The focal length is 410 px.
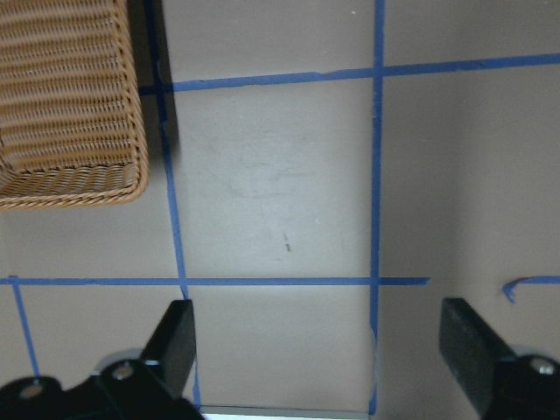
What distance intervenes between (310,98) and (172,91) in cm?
15.3

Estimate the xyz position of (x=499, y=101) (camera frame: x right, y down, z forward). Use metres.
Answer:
(0.231, -0.118, 0.431)

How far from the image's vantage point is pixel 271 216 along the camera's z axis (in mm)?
478

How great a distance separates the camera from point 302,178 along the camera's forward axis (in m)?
0.465

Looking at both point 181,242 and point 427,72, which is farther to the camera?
point 181,242

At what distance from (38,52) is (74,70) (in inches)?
1.73

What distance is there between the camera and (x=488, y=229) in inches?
18.15

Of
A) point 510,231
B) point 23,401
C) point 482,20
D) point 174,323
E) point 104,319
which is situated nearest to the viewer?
point 23,401

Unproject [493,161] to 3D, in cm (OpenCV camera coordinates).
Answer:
(23.2, -5.5, 44.5)

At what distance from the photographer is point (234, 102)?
1.482 ft

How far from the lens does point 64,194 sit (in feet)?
1.385

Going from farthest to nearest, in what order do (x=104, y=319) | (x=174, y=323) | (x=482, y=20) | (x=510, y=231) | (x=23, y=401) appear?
(x=104, y=319), (x=510, y=231), (x=482, y=20), (x=174, y=323), (x=23, y=401)

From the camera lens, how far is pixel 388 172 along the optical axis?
45.6cm

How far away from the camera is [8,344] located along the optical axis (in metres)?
0.539

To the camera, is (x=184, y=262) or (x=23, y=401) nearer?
(x=23, y=401)

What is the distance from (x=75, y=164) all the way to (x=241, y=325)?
27.6cm

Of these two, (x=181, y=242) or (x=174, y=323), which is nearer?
(x=174, y=323)

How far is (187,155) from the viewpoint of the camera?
469 mm

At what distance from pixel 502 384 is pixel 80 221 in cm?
49.8

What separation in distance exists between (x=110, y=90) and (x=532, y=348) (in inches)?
22.73

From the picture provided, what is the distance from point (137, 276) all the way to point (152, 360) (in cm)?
43.7

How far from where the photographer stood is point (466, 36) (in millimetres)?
420

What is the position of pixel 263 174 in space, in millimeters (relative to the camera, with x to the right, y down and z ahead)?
(-21, -43, 467)
